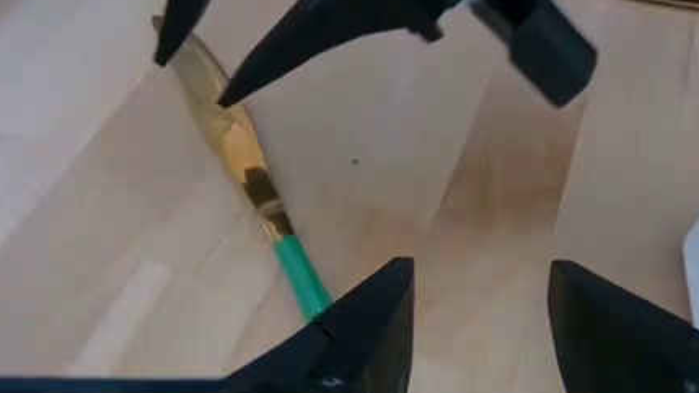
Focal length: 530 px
Say which is nearer to the lens: the point at 398,354 or the point at 636,61. Answer in a sentence.
Answer: Between the point at 636,61 and the point at 398,354, the nearer to the camera turns out to be the point at 398,354.
So how far away from us is the point at 183,189 in this picture? A rough figure will do. Answer in a sentence.
Answer: The point at 183,189 has a depth from the camera of 0.22 m.
Say the depth of the point at 445,238. A rough figure will do. Answer in a sentence.
Answer: The point at 445,238 lies at roughly 0.21 m from the camera.
What's the depth to the point at 147,183? A rough figure will do. Answer in a sentence.
Answer: The estimated depth of the point at 147,183 from the camera is 0.22 m.
What's the distance from my viewpoint to the point at 294,88? A rough figure will do. Answer in a sentence.
Answer: From the viewpoint of this photo, the point at 294,88 is 0.24 m away.
